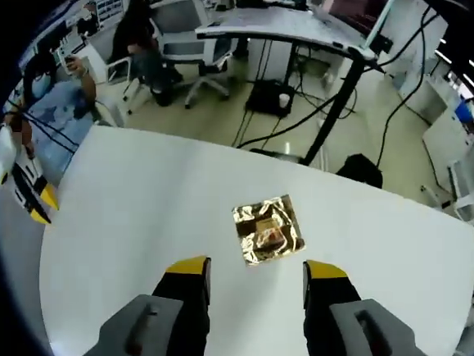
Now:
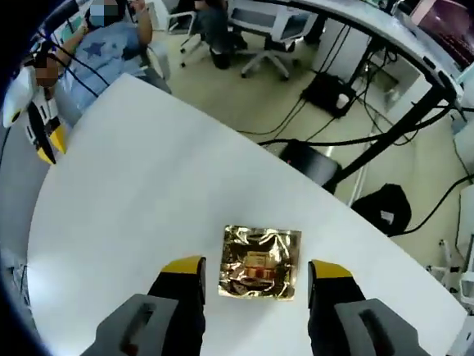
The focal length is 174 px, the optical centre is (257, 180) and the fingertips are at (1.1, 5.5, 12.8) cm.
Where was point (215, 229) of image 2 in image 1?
[224, 216]
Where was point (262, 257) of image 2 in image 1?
[268, 222]
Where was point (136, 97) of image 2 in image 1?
[111, 141]
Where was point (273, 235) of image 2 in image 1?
[269, 204]
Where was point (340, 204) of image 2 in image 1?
[317, 171]
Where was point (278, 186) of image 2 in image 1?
[260, 171]
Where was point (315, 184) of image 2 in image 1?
[290, 163]
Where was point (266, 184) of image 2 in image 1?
[250, 172]
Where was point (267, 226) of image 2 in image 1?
[262, 200]
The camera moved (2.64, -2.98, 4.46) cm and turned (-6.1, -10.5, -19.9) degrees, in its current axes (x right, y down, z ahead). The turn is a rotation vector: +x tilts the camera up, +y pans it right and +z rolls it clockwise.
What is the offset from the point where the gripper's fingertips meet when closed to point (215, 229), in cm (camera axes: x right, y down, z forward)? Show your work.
In image 1: (224, 216)
Lens distortion: small
Without the rotation = (224, 216) rotated by (6.1, 10.5, 19.9) degrees = (249, 189)
Disparity in y = 189 - 229 = -40 px
Pixels from centre = 189 - 180 = 9 px
Depth = (focal length · move down - pixels from centre · move ahead) / disparity = (174 · (-2.98) - 9 · 4.46) / (-40) = (-518.52 - 40.14) / (-40) = -558.66 / (-40) = 14.0 cm
Right of the camera ≈ -3.6 cm
Down from the camera ≈ 4.1 cm
From the fingertips = (right, down, depth) - fingertips = (-3.6, 4.1, 14.0) - (1.1, 5.5, 12.8) = (-4.7, -1.4, 1.2) cm
Between the fingers? maybe
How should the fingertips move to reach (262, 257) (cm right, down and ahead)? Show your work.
In image 1: (268, 222)
Lens distortion: too large to triangulate
Estimated depth ≈ 13.0 cm
Right of the camera ≈ 0.4 cm
Down from the camera ≈ 6.2 cm
From the fingertips = (right, down, depth) - fingertips = (0.4, 6.2, 13.0) - (1.1, 5.5, 12.8) = (-0.7, 0.7, 0.2) cm
Between the fingers? yes
